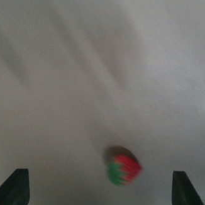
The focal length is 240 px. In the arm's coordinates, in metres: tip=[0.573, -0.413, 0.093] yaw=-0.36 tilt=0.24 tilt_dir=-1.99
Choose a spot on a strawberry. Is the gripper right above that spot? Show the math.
Strawberry: pixel (124, 167)
Going straight down, the gripper lands at: (107, 123)
Gap right in the picture ≈ 0.017 m
Gap up in the picture ≈ -0.047 m
Picture right, in the arm's axes = (cos(yaw), sin(yaw)) = (cos(-0.36), sin(-0.36)) = (0.936, -0.352)
Picture up, in the arm's axes = (-sin(yaw), cos(yaw)) = (0.352, 0.936)
Move = gap right × picture right + gap up × picture up = 0.017 × (0.936, -0.352) + (-0.047) × (0.352, 0.936) = (-0.001, -0.050) m
New position = tip + move = (0.573, -0.413) + (-0.001, -0.050) = (0.572, -0.463) m
Length of the move = √((-0.001)² + (-0.050)²) = 0.050 m
Lined up (within 0.02 m)? 0.050 ≥ 0.02, so no
